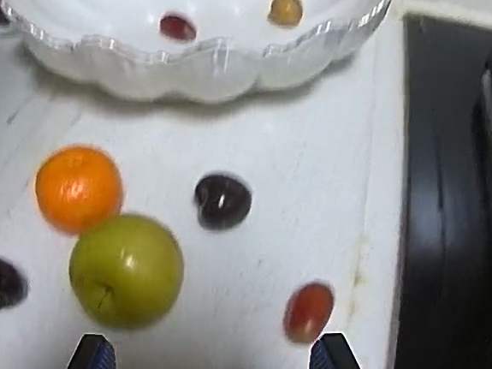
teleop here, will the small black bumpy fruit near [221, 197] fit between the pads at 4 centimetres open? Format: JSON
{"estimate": true}
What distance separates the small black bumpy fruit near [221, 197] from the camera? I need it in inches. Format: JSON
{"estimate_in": 10.0}
